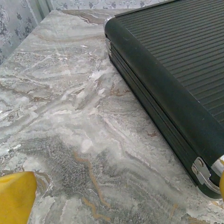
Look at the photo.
> Figure out whether the black case located at <196, 70> lies left or right of the hand.
right
> Please tell me if, in the camera image, the end effector must shift up or down to be aimed at the black case located at <196, 70>.
up
> How far away along the pointing direction is the black case located at <196, 70> from the gripper fingertips?
0.072 metres
